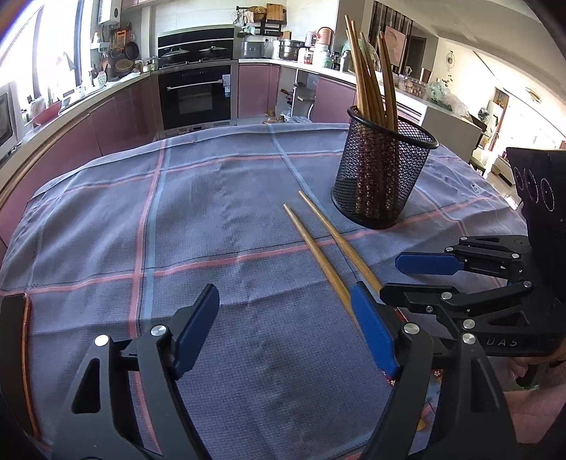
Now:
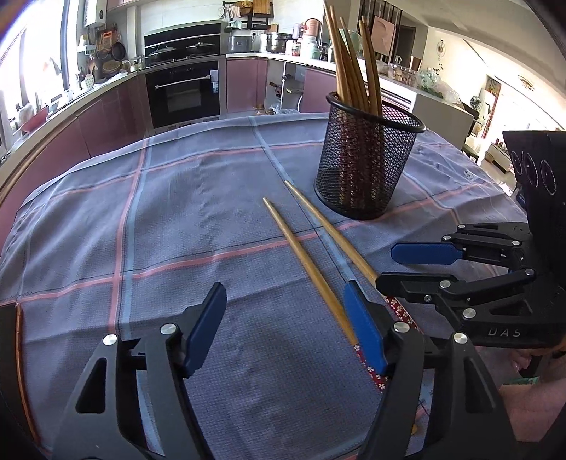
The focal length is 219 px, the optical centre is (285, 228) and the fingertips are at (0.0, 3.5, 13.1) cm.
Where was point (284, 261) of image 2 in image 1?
[305, 265]
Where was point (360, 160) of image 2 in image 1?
[377, 172]
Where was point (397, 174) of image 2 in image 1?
[410, 187]
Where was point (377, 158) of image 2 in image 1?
[392, 171]
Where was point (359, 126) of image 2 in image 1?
[377, 140]
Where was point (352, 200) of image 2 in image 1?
[367, 210]
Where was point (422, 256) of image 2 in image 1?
[426, 266]
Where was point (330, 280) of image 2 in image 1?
[348, 284]
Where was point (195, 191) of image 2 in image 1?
[216, 195]
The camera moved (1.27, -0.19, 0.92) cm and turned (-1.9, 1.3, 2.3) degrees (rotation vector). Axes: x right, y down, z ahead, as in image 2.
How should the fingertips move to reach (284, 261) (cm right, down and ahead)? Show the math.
Match in image 1: (305, 265)
Lens distortion: small
Corrected for the turn = (305, 265) rotated by (1.9, -1.3, -2.3) degrees = (301, 257)
Shift in x = 301 - 284 = 17 px
Pixels from centre = 301 - 285 = 16 px
Depth = (focal length * move right - pixels from centre * move ahead) / shift = (219 * 1.27 - 16 * 0.92) / 17 = (278.13 - 14.72) / 17 = 263.41 / 17 = 15.5 cm
Right of the camera = (x - centre x) * depth / focal length = (284 - 285) * 15.5 / 219 = -0.1 cm
Down from the camera = (y - centre y) * depth / focal length = (261 - 228) * 15.5 / 219 = 2.3 cm
From the fingertips = (right, down, depth) - fingertips = (-0.1, 2.3, 15.5) - (0.0, 3.5, 13.1) = (-0.1, -1.2, 2.4) cm
Between the fingers? no
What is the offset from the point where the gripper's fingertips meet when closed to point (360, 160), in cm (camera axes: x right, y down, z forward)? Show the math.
Match in image 1: (377, 172)
Lens distortion: too large to triangulate
Estimated depth ~ 15.7 cm
Right of the camera ~ 5.9 cm
Down from the camera ~ -5.3 cm
From the fingertips = (right, down, depth) - fingertips = (5.9, -5.3, 15.7) - (0.0, 3.5, 13.1) = (5.9, -8.8, 2.6) cm
Between the fingers? no
